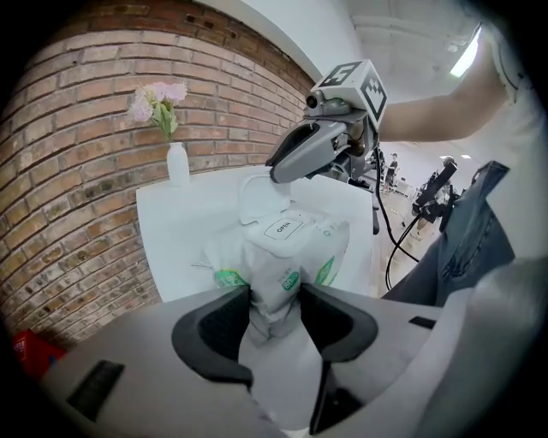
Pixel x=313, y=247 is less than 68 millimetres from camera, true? no
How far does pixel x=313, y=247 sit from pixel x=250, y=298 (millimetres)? 76 millimetres
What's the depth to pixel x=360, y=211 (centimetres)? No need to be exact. 32 centimetres
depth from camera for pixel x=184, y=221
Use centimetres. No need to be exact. 20 centimetres
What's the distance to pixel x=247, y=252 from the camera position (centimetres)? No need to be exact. 12 centimetres
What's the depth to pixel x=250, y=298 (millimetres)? 104 millimetres
